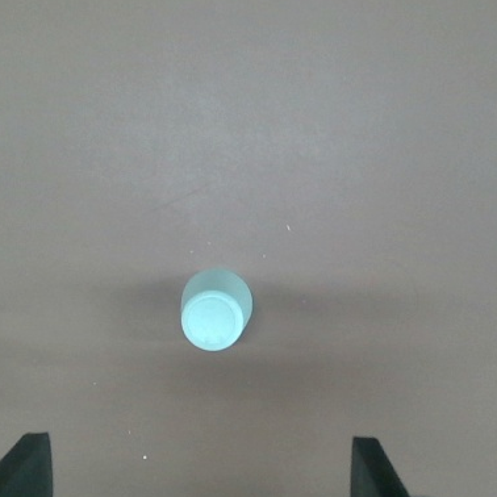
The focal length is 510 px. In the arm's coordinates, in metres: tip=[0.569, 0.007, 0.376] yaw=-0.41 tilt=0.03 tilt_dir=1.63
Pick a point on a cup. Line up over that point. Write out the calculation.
Cup: at (214, 310)
Going straight down, the gripper lands at: (229, 301)
Error right in the image ≈ -0.014 m
Error up in the image ≈ -0.008 m
Image right, in the arm's axes = (cos(yaw), sin(yaw)) = (cos(-0.41), sin(-0.41)) = (0.917, -0.399)
Image up, in the arm's axes = (-sin(yaw), cos(yaw)) = (0.399, 0.917)
Move = error right × image right + error up × image up = -0.014 × (0.917, -0.399) + (-0.008) × (0.399, 0.917) = (-0.016, -0.002) m
Goal = tip + move = (0.569, 0.007) + (-0.016, -0.002) = (0.553, 0.005) m
Length of the move = √((-0.016)² + (-0.002)²) = 0.016 m
Already lined up (within 0.02 m)? 0.016 < 0.02, so yes
